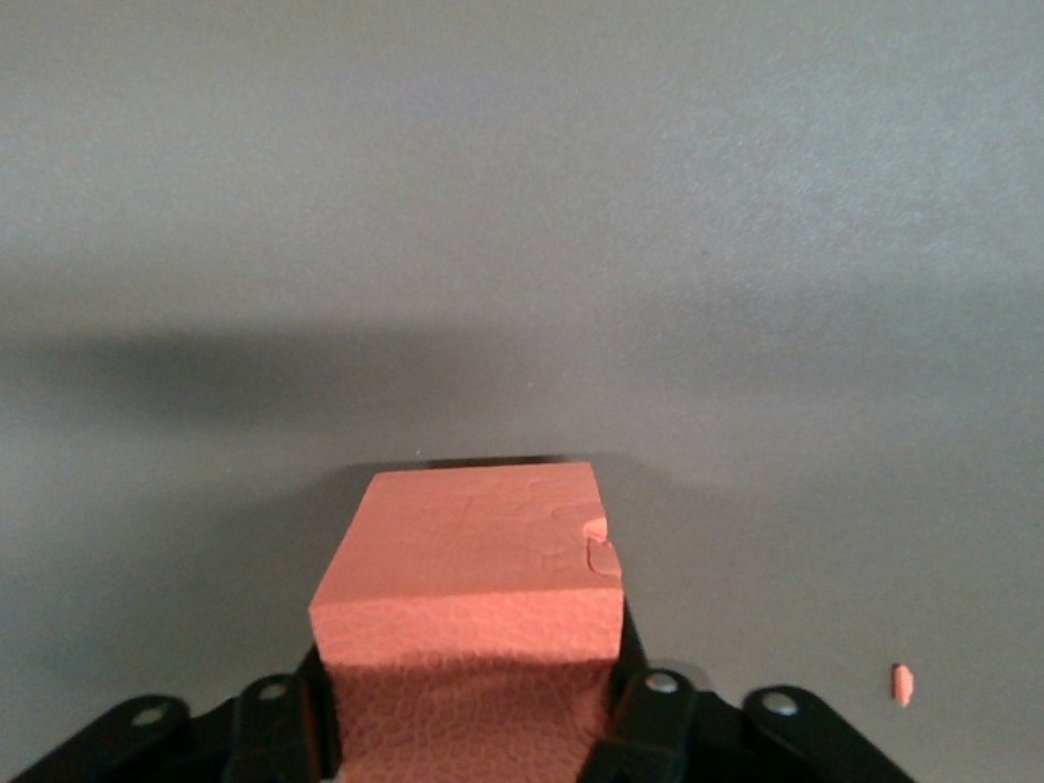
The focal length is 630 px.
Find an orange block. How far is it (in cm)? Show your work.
Location: (468, 599)
Edge pixels: (312, 623), (620, 623)
Size in pixels = 620 - 312 = 308 px
True size ≈ 5.7 cm
Depth = focal length · true size / size in pixels = 630 · 5.7 / 308 = 11.7 cm
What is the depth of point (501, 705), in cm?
12.1
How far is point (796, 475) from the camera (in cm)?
19.0
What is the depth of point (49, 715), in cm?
21.3
